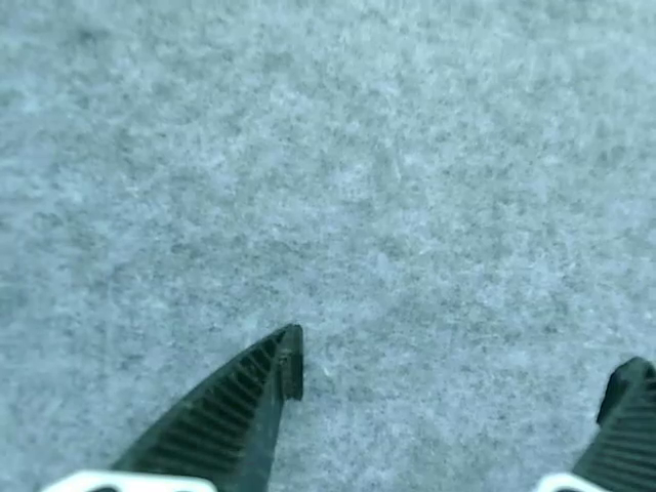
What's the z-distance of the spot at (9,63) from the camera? roughly 0.111 m
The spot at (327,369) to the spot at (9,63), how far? roughly 0.109 m
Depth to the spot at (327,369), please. roughly 0.121 m
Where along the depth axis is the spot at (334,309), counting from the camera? roughly 0.121 m
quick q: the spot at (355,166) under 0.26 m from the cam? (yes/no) yes
